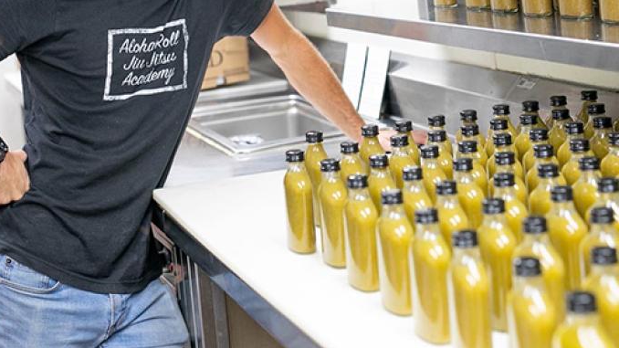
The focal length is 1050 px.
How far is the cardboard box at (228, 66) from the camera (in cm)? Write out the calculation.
Endpoints: (226, 36), (226, 85)
True size ≈ 21.3 cm
Apparent size = 85 - 36 = 49 px
Depth = focal length · true size / apparent size = 1050 · 21.3 / 49 = 456.4 cm
